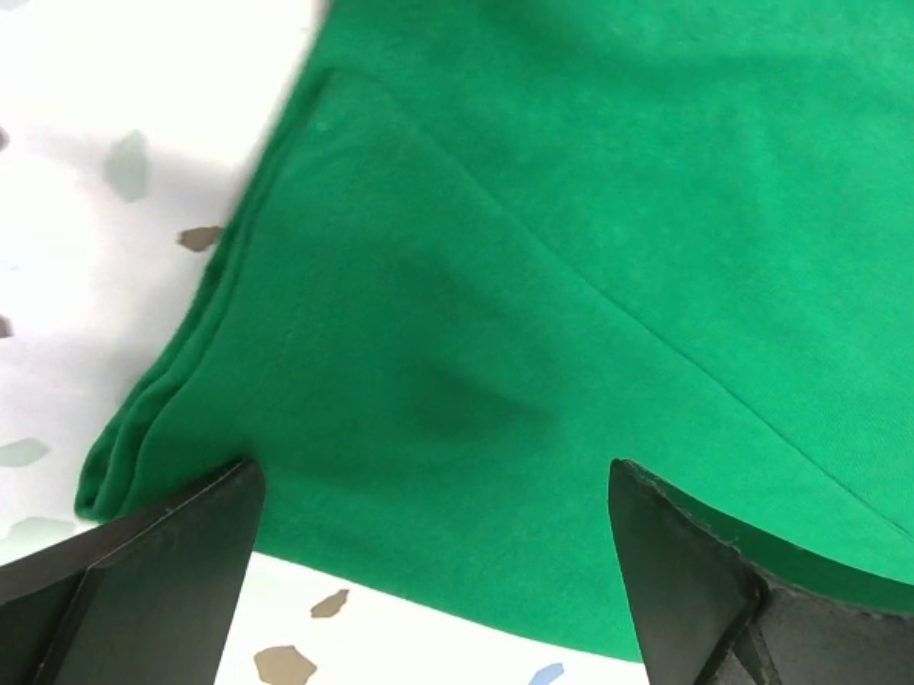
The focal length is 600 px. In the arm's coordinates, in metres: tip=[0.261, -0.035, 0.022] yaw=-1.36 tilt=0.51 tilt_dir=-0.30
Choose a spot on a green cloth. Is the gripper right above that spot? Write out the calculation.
Green cloth: pixel (544, 238)
Where the gripper would land: (418, 442)
Gap right in the image ≈ 0.034 m
Gap up in the image ≈ 0.053 m
Image right, in the arm's axes = (cos(yaw), sin(yaw)) = (cos(-1.36), sin(-1.36)) = (0.209, -0.978)
Image up, in the arm's axes = (-sin(yaw), cos(yaw)) = (0.978, 0.209)
Move = gap right × image right + gap up × image up = 0.034 × (0.209, -0.978) + 0.053 × (0.978, 0.209) = (0.059, -0.022) m
New position = tip + move = (0.261, -0.035) + (0.059, -0.022) = (0.320, -0.057) m
Length of the move = √(0.059² + (-0.022)²) = 0.063 m
Lined up (within 0.02 m)? 0.063 ≥ 0.02, so no
